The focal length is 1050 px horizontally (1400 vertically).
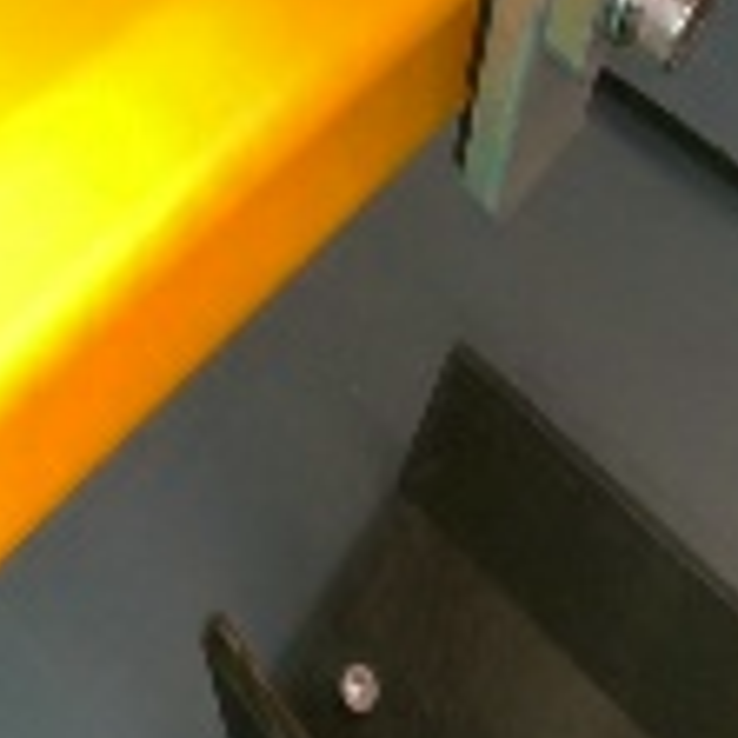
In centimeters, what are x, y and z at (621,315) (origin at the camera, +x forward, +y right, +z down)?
(36.3, 8.5, -1.4)

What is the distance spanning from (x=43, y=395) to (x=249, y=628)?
22.6 cm

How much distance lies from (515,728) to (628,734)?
0.102 ft

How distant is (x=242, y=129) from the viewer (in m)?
0.11

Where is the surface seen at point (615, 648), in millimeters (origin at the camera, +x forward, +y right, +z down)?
(306, 68, 57)

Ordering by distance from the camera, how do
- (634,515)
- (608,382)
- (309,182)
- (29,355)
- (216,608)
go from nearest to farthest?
1. (29,355)
2. (309,182)
3. (634,515)
4. (216,608)
5. (608,382)

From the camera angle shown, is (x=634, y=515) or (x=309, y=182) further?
(x=634, y=515)

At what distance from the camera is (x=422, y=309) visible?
1.192 ft

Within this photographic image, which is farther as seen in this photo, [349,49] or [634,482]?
[634,482]

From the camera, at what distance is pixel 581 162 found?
387mm

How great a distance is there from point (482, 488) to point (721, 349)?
9.9 cm

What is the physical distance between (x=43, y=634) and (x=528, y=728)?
0.14 m

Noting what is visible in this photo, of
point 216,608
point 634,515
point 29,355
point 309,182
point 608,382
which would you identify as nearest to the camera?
point 29,355

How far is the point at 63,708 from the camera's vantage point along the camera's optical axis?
0.31 metres

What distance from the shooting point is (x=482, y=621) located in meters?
0.32

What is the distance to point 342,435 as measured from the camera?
0.34 metres

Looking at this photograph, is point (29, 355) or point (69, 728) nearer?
point (29, 355)

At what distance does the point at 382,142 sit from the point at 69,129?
0.130ft

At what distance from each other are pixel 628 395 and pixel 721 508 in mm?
38

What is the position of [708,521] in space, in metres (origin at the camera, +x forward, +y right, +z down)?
(0.336, 0.104, 0.034)

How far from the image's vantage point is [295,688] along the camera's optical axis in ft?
1.01

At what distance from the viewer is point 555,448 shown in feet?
1.00

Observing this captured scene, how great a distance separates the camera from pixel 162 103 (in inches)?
4.33
